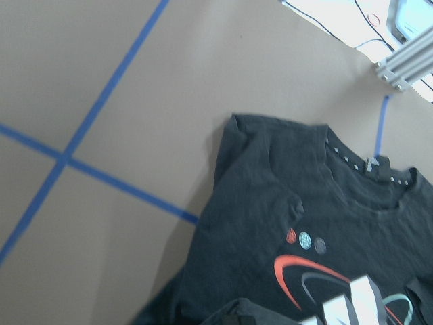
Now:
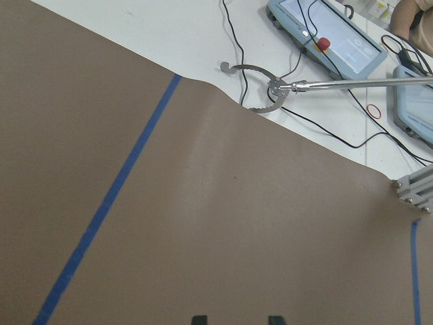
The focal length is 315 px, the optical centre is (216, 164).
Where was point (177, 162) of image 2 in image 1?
[195, 17]
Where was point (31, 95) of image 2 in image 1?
out of view
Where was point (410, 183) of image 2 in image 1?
[387, 61]
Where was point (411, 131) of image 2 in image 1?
[405, 41]
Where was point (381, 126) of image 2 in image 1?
[378, 34]
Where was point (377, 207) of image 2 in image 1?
[356, 79]
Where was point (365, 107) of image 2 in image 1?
[366, 15]
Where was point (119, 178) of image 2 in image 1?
[150, 21]
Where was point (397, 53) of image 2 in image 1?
out of view
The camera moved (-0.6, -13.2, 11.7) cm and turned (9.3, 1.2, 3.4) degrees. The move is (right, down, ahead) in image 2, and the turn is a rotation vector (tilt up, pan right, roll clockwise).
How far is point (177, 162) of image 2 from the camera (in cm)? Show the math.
Match in image 1: (195, 17)
Lens distortion: small
With the camera's turn undone = (195, 17) rotated by (-9.3, -1.2, -3.4) degrees = (183, 77)
Disparity in y = 77 - 162 = -85 px
Pixels from centre = 77 - 164 = -87 px
Depth = (focal length · move down - pixels from centre · move ahead) / disparity = (315 · (-13.2) - (-87) · 11.7) / (-85) = (-4158 - (-1017.9)) / (-85) = -3140.1 / (-85) = 36.9 cm
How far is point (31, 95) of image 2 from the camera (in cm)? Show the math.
Match in image 1: out of view, so can't triangulate
Depth ≈ 34.3 cm
